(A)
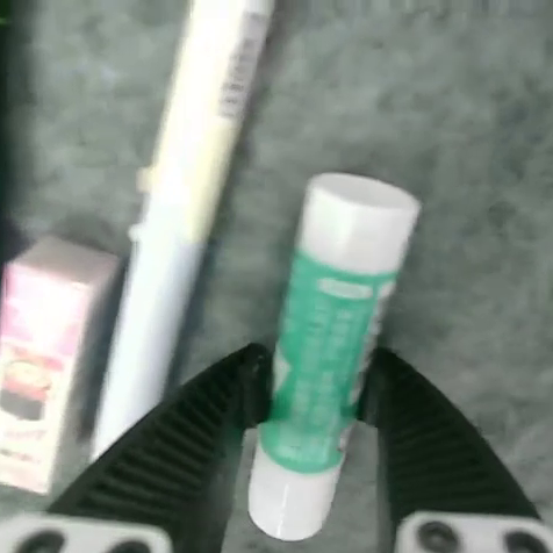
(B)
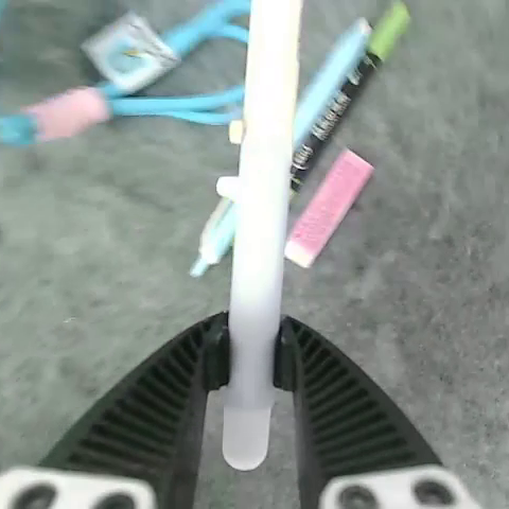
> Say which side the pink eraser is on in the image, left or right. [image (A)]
Left.
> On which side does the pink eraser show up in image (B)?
Right.
